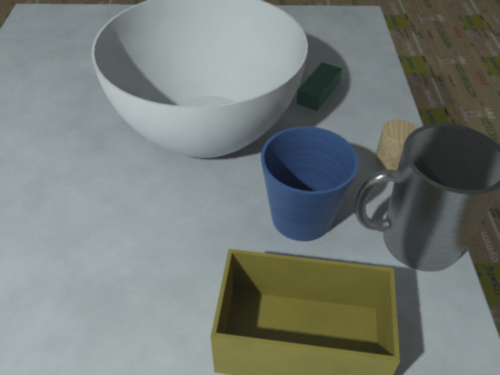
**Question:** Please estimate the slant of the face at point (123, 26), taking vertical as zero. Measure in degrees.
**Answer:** 5 deg

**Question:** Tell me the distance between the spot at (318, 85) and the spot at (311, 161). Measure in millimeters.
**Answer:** 168 millimetres

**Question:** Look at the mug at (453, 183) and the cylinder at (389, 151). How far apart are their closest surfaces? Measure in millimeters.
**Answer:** 55 millimetres

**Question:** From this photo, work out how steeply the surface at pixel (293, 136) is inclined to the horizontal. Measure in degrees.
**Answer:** 81 deg

